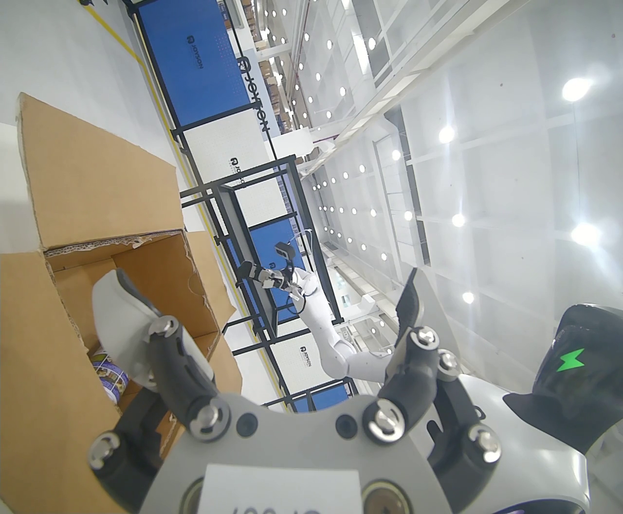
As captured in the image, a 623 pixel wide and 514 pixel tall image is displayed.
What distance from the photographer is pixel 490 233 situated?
13.306ft

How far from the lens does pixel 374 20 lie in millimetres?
3992

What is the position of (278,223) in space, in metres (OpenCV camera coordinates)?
(-0.265, -0.515, 3.180)

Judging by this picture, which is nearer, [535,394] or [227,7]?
[535,394]

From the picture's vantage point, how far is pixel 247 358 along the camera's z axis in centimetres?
279.7

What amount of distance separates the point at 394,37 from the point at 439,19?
872 millimetres

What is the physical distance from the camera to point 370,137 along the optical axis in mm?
5581

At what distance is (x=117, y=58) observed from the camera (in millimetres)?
1916

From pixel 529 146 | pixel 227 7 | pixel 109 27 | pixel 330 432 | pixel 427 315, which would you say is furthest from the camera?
pixel 529 146

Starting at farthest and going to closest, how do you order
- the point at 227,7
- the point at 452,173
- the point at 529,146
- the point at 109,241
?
the point at 452,173 > the point at 529,146 > the point at 227,7 > the point at 109,241

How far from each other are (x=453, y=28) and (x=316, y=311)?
4.732m

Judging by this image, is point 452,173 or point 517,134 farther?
point 452,173

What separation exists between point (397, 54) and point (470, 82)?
51.92 inches

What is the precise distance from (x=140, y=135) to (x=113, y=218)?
7.887ft

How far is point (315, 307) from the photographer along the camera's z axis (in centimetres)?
79.4

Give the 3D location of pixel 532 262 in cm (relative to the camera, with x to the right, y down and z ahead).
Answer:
(389.1, 0.8, 362.8)

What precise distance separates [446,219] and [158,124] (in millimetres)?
5143

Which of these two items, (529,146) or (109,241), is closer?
(109,241)

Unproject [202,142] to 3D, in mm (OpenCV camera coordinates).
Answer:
(-1164, -1462, 2807)

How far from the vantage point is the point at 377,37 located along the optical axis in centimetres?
409.8

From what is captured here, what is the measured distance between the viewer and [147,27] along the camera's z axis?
8.026 ft

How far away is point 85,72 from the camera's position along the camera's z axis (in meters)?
1.433

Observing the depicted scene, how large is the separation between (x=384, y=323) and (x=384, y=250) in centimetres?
206.0
